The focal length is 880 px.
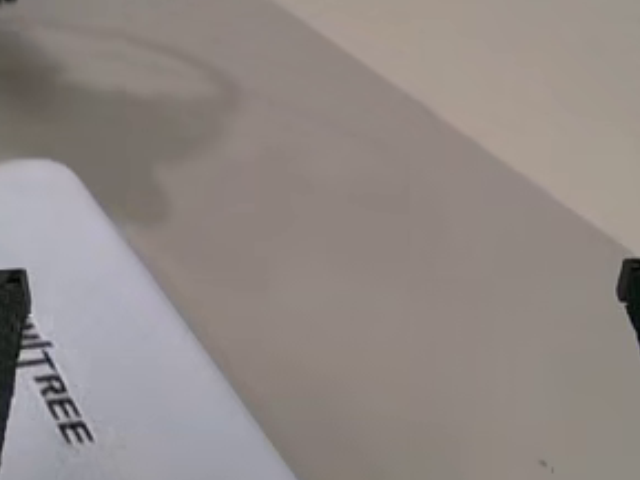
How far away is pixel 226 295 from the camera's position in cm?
31.9

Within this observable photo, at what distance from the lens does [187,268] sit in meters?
0.33

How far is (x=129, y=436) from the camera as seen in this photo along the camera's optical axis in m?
0.23

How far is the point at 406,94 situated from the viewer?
0.49m

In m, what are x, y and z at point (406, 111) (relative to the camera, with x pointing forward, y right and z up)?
(0.470, 0.045, 0.068)

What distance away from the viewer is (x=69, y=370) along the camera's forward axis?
0.25 meters

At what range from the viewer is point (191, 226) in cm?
35.1

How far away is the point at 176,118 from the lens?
42.0 cm

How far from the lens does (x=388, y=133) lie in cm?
44.6

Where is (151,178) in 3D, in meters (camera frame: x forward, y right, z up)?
(0.375, -0.073, 0.027)

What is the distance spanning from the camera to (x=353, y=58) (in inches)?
20.28

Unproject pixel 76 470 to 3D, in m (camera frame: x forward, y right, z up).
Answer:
(0.223, -0.064, -0.060)
